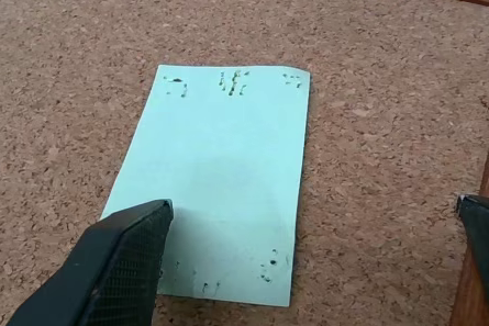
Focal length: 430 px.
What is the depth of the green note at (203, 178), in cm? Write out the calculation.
Physical span ~ 4.9 cm
Edges: (119, 171), (299, 188)
Span in pixels = sqrt((299 - 119)**2 + (188 - 171)**2) = 181 px
Distance = focal length * physical span / span in pixels = 430 * 4.9 / 181 = 11.6 cm
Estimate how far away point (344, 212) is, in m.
0.108
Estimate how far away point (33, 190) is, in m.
0.118
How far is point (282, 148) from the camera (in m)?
0.119
